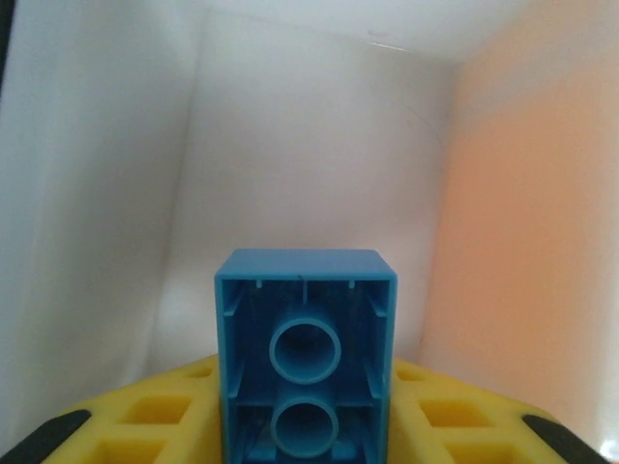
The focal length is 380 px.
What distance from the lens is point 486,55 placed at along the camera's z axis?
13.6 cm

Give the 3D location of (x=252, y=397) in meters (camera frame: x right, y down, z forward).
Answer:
(-0.010, 0.033, 0.076)

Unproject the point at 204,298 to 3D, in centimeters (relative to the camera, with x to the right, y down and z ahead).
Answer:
(-3.6, 2.3, 13.8)

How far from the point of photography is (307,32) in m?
0.14

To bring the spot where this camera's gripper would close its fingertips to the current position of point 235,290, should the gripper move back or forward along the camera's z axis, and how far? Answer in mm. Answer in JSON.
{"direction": "back", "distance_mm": 17}

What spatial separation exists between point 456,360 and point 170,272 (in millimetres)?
106

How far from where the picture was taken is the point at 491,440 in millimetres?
58

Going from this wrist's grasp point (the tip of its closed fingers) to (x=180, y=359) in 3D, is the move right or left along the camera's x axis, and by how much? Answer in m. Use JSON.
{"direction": "left", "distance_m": 0.045}

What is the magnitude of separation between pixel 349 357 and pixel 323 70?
4.23 inches

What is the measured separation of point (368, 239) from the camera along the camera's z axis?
143 mm

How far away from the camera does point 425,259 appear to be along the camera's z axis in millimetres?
146

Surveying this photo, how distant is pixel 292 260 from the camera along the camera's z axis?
0.08m

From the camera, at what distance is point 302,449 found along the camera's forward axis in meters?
0.07

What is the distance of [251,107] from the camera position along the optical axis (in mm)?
140

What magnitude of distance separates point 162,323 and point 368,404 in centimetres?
8.8

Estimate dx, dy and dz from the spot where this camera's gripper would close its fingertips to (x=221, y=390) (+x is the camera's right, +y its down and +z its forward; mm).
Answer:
(-16, -5, -22)

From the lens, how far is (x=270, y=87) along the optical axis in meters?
0.14

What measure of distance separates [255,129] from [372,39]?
5.6cm

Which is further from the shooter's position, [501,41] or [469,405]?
[501,41]

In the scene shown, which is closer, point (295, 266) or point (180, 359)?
point (295, 266)

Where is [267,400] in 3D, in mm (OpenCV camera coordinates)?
(-7, 33, 76)

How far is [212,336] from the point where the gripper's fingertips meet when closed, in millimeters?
56

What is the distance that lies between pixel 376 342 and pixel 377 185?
8.1 cm

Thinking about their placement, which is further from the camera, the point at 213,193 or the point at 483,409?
the point at 213,193

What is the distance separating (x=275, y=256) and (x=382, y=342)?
28mm
